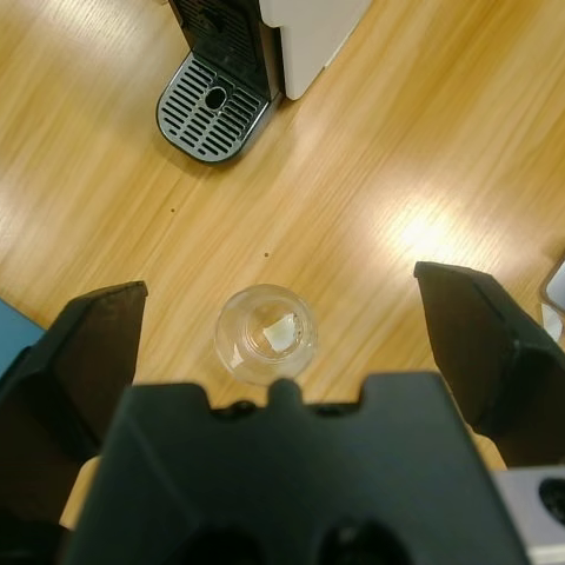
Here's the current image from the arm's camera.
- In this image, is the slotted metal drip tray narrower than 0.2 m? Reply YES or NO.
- YES.
